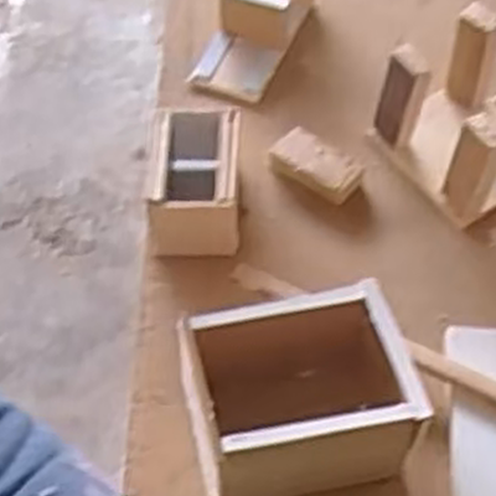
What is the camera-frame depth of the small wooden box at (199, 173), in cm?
65.3
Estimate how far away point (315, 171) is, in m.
0.661
